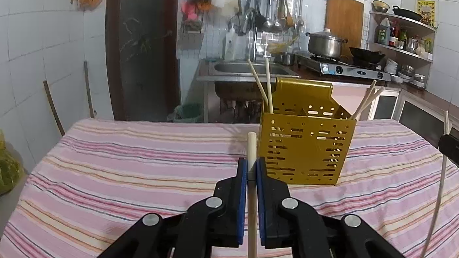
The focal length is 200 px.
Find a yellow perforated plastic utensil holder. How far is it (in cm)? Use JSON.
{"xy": [306, 135], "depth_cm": 30.2}
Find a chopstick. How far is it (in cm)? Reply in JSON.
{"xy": [270, 95], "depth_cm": 34.5}
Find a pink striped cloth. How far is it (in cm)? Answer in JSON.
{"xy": [108, 174], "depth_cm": 28.9}
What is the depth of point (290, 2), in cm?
144.1
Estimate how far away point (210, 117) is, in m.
1.338
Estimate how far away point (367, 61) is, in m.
1.364
